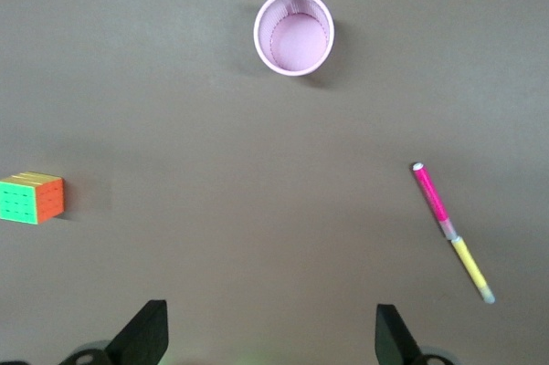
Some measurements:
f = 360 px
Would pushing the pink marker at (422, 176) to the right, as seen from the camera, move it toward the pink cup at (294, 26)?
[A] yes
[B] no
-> B
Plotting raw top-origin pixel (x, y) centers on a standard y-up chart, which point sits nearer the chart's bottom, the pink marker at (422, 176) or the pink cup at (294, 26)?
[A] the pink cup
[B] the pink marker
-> A
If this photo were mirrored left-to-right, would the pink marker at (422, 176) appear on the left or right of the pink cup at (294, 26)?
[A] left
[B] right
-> A
